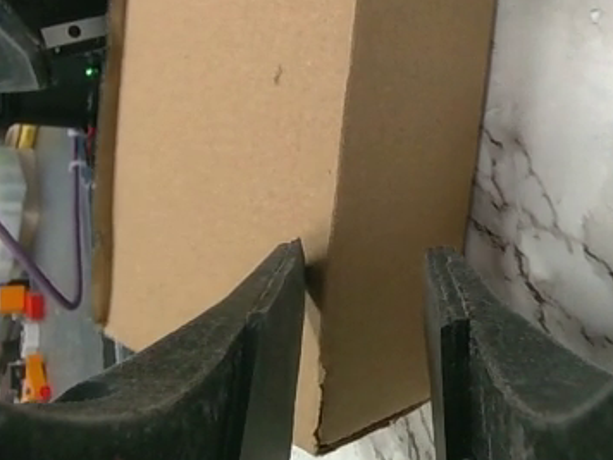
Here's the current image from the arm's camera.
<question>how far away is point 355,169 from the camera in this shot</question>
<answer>5.9 inches</answer>
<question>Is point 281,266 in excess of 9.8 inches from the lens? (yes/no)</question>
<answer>No</answer>
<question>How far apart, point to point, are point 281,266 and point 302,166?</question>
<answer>1.3 inches</answer>
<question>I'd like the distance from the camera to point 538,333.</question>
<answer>3.6 inches</answer>
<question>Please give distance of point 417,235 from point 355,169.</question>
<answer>1.1 inches</answer>
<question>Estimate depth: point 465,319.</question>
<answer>3.8 inches</answer>
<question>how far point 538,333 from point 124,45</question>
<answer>6.3 inches</answer>
